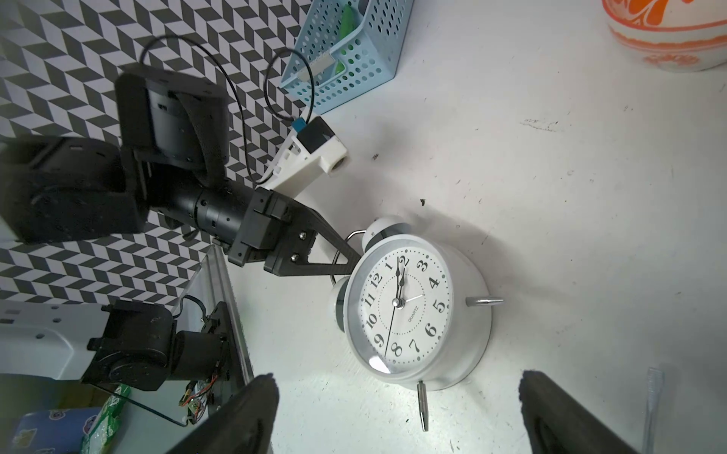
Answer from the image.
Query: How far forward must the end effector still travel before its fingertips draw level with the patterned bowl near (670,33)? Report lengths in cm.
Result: 11.6 cm along the approach axis.
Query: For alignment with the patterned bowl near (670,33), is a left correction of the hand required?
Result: no
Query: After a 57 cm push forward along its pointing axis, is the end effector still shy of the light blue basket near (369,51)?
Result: no
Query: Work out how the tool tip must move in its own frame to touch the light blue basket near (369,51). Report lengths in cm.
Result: You'd move 2.3 cm to the left, 14.4 cm up and 34.4 cm forward.
